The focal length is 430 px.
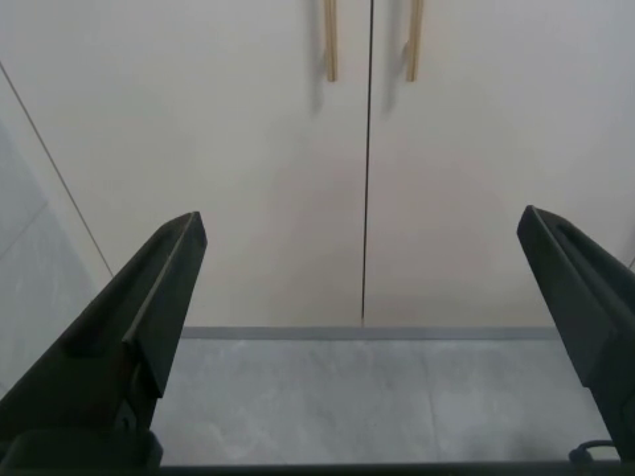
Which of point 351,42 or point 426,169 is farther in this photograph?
point 426,169

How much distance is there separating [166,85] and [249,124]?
95mm

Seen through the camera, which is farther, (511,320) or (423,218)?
(511,320)

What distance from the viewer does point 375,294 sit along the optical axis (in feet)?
2.250

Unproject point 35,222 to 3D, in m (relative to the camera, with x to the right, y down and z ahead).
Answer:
(-0.362, -0.019, 0.562)

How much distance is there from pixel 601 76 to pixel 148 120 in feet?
1.609

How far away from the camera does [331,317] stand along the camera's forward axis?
0.732m

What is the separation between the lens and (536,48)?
42.3cm

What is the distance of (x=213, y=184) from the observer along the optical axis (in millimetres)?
549

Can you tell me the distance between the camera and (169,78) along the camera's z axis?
460 millimetres

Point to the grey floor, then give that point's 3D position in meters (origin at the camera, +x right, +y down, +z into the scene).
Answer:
[306,396], at (-0.021, 0.284, 0.773)

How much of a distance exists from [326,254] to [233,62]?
29.1 centimetres

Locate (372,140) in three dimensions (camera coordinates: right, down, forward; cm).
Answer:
(6.3, -11.3, 50.1)

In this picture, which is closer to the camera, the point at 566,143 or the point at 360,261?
the point at 566,143

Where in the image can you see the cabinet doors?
(241, 158)

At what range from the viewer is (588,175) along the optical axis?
1.710ft

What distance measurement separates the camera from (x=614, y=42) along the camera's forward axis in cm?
41.6

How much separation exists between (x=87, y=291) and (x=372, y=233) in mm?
443

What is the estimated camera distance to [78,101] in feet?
1.576
